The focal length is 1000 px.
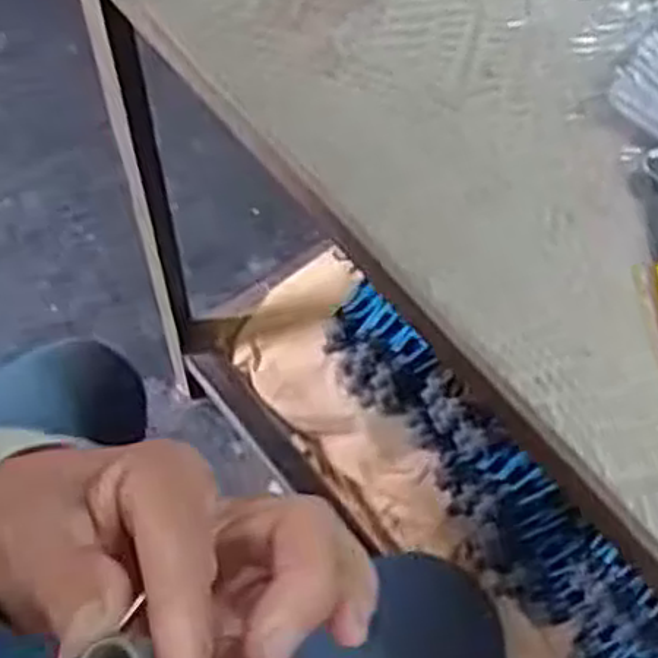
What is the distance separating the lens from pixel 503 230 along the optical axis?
0.481 m

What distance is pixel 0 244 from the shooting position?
1315mm

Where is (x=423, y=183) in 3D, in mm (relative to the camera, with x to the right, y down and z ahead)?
(46, -72, 489)

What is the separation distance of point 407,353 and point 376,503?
24.7 cm

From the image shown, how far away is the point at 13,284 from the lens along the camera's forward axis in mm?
1304

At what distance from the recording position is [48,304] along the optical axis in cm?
129.6

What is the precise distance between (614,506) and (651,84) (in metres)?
0.225

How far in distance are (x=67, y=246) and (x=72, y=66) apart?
275 millimetres

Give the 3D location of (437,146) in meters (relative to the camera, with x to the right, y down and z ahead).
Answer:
(0.055, -0.092, 0.501)

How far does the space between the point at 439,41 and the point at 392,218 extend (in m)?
0.121

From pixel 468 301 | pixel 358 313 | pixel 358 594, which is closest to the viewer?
pixel 358 594

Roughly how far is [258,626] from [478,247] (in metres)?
0.266

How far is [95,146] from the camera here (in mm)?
1347

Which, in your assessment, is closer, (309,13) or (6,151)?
(309,13)

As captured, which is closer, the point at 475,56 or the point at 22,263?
the point at 475,56

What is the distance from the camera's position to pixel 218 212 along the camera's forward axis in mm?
1304

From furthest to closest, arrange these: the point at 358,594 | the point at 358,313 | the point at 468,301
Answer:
the point at 358,313
the point at 468,301
the point at 358,594

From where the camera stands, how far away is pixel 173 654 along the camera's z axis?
23.6cm

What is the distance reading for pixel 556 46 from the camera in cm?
53.5

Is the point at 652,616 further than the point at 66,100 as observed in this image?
No

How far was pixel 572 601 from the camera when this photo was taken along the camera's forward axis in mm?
911

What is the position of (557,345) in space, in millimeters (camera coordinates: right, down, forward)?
(104, 8, 457)

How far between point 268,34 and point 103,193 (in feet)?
2.753
